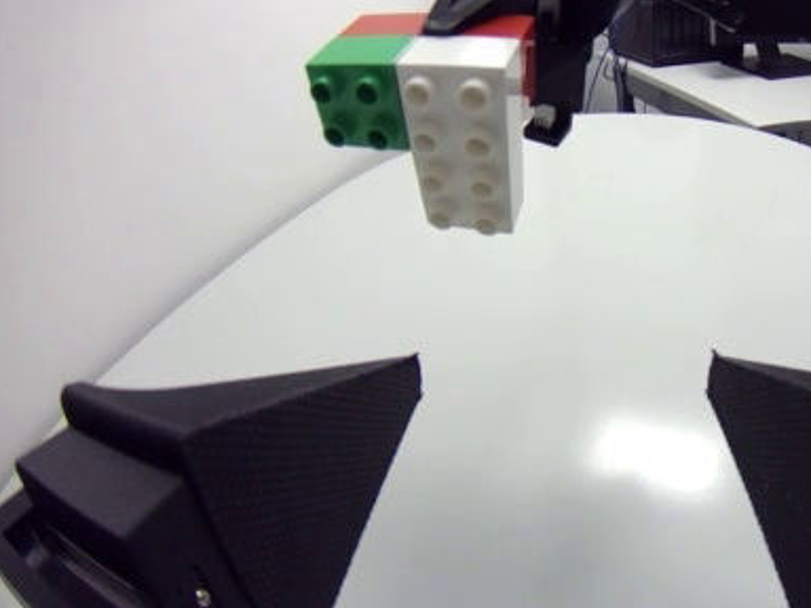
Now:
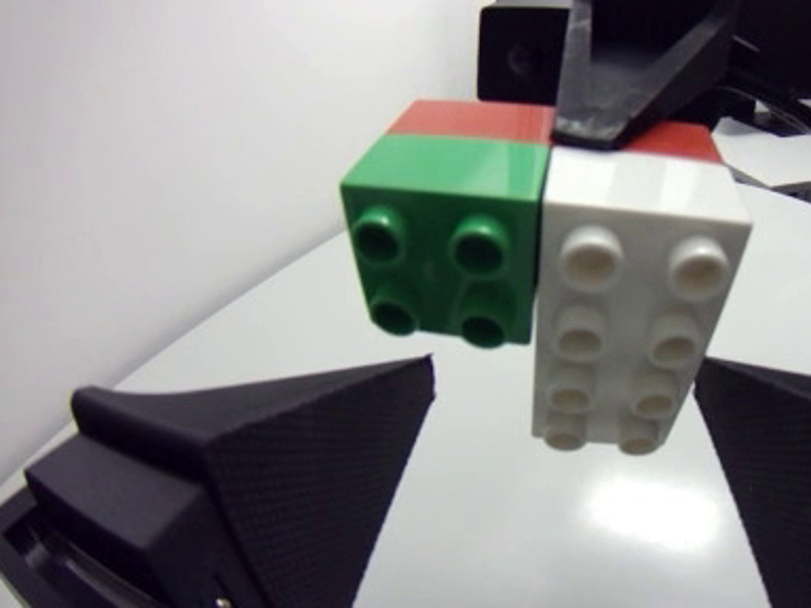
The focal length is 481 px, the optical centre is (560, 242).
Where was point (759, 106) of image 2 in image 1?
[746, 50]
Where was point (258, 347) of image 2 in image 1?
[262, 300]
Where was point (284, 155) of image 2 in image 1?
[278, 116]
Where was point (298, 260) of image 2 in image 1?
[297, 217]
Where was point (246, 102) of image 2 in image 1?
[239, 68]
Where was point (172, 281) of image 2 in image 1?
[176, 246]
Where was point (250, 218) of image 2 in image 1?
[248, 179]
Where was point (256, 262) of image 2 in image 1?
[257, 222]
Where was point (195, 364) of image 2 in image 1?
[202, 322]
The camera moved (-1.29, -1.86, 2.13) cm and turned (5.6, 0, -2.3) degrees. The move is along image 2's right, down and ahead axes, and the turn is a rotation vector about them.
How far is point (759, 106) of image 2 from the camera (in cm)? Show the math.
Same point in image 1: (746, 50)
Lens distortion: too large to triangulate
Estimated depth ~ 141.9 cm
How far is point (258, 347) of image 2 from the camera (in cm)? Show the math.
Same point in image 1: (262, 300)
Lens distortion: too large to triangulate
Estimated depth ~ 47.5 cm
